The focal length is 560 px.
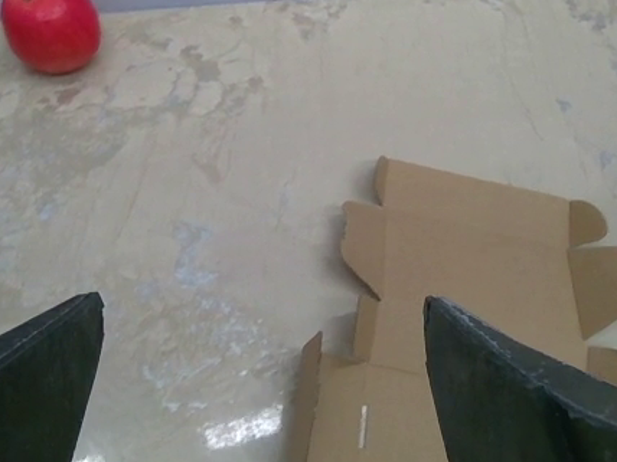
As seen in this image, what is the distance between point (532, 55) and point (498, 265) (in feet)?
0.89

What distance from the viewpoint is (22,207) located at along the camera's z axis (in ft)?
1.39

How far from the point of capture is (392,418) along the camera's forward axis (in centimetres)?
41.4

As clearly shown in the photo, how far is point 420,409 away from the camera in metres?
0.42

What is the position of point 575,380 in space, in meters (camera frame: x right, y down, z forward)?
(0.043, 0.024, 0.091)

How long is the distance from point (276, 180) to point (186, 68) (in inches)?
5.59

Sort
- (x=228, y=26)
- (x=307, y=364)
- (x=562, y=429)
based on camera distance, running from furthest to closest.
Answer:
(x=228, y=26), (x=307, y=364), (x=562, y=429)

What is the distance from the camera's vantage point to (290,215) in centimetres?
47.0

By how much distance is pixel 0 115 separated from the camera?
45.5 centimetres

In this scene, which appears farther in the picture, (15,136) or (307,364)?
(15,136)

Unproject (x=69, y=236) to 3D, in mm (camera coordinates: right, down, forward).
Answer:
(-182, 4, 423)

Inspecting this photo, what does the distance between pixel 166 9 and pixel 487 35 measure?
0.35 m

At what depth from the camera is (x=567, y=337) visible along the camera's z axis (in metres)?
0.47

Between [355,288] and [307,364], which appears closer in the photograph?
[307,364]

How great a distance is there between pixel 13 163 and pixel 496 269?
0.41m

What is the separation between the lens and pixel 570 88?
60.7 cm

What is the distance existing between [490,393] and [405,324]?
35.4 centimetres

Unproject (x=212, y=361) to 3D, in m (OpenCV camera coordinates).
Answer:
(-0.069, 0.094, 0.405)

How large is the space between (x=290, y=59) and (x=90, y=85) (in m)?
0.19

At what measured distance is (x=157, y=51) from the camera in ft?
1.70

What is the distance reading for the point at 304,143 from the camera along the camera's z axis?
50.5 centimetres

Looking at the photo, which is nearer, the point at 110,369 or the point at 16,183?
the point at 110,369

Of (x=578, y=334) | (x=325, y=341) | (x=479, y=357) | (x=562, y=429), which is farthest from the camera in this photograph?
(x=578, y=334)
